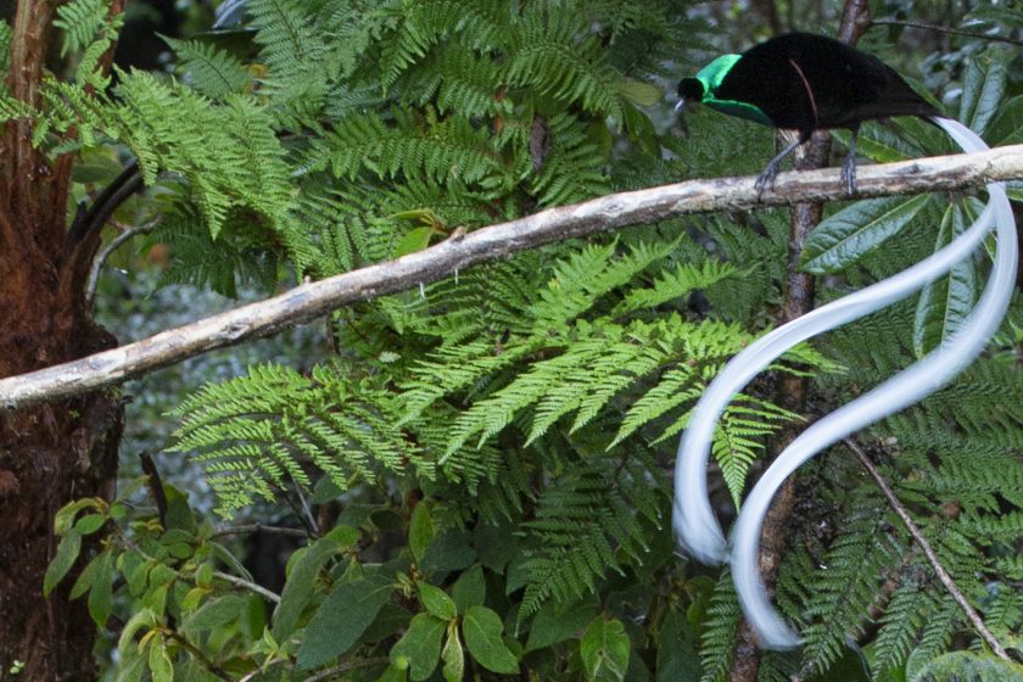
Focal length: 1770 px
I'm curious how long the glossy leaf near (945,291) is.
0.5 feet
I'm curious how long the thin twig near (927,551) is.
0.9 feet
Would the glossy leaf near (945,291) make it through a 0.3 feet-wide passage? True or false?
True
Estimate the distance from the camera to the glossy leaf near (945,291).
6.1 feet
